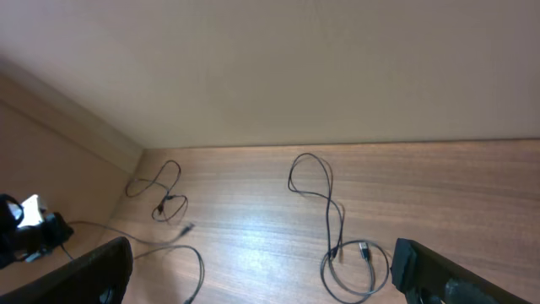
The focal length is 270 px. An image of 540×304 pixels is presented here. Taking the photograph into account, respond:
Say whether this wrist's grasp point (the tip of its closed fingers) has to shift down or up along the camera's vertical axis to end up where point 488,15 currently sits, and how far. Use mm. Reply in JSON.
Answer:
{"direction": "up", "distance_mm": 202}

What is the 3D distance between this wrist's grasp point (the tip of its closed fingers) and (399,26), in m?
0.392

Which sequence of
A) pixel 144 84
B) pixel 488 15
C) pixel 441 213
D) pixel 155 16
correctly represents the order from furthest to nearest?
pixel 144 84 → pixel 441 213 → pixel 155 16 → pixel 488 15

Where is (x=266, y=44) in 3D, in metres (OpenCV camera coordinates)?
(-0.001, -0.180, 0.461)

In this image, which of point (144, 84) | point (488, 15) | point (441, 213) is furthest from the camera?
point (144, 84)

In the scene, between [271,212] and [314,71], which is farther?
[271,212]

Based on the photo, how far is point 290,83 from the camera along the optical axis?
0.530 metres

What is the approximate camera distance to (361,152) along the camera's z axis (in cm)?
63.3

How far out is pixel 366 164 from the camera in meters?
0.613

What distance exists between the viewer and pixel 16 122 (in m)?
0.742

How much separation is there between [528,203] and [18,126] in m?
1.166

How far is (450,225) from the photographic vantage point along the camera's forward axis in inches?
18.98

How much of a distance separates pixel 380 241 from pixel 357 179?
14.0cm

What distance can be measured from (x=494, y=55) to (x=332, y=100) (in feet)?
0.831

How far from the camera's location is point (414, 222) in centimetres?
50.9

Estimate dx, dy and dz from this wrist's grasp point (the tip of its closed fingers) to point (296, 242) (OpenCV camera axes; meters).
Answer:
(0.065, 0.164, 0.500)

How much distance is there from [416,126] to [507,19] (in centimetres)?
24.3

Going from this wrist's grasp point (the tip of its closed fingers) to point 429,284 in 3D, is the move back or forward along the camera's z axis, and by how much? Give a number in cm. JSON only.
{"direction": "back", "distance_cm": 1.7}

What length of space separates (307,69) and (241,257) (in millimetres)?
440

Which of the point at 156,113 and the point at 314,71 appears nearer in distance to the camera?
the point at 314,71

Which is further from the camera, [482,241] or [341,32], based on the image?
[482,241]

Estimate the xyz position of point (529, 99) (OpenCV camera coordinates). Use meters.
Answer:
(0.409, -0.081, 0.422)

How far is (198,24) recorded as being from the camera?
458 millimetres

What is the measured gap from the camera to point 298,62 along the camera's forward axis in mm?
477

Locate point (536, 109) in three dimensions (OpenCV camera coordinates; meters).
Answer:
(0.431, -0.067, 0.435)

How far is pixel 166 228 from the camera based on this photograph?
79.7 centimetres

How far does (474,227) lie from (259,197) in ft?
1.457
